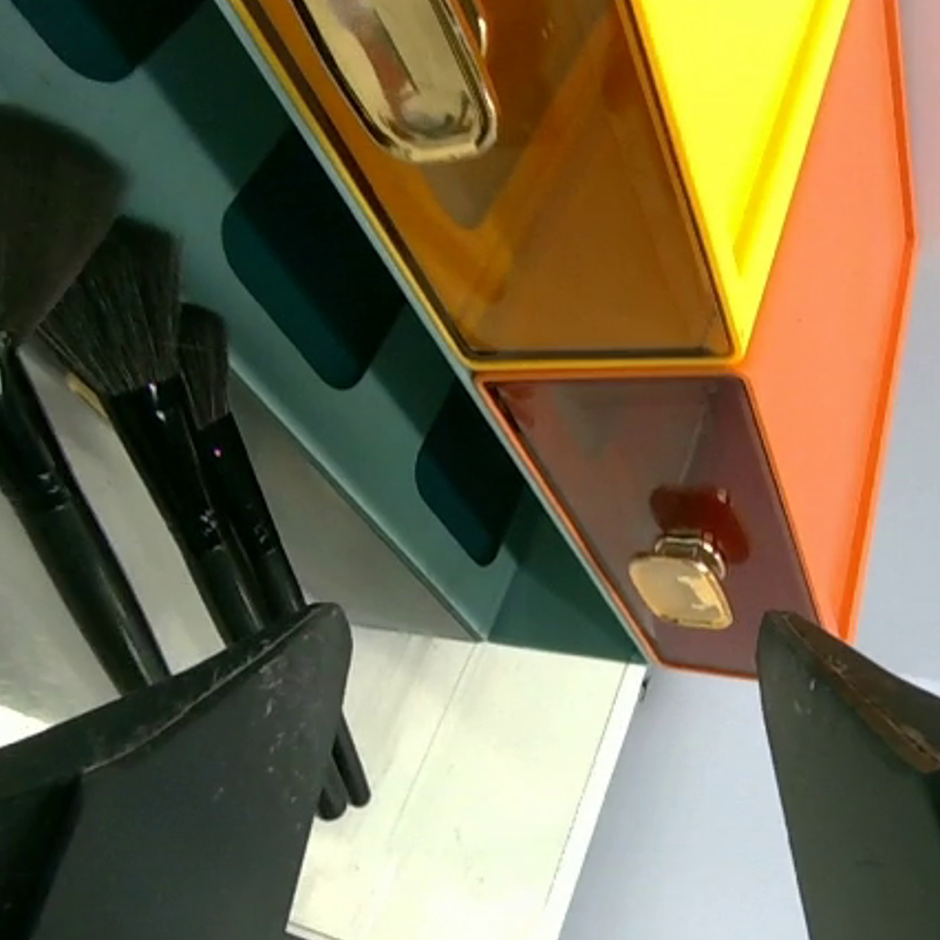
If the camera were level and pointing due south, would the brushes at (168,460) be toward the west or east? east
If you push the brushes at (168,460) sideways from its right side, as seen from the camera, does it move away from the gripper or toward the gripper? away from the gripper
